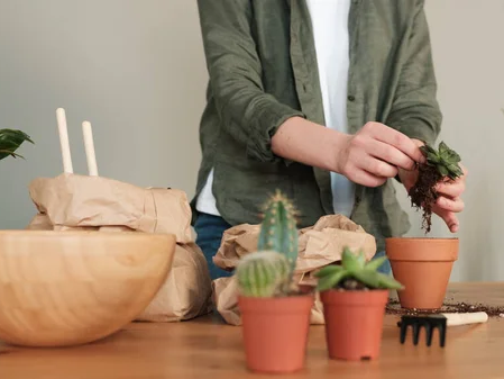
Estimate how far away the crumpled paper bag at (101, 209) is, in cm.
85.4
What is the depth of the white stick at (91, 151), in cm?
88.3
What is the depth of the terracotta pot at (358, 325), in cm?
59.8
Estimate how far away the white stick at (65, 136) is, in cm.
83.6
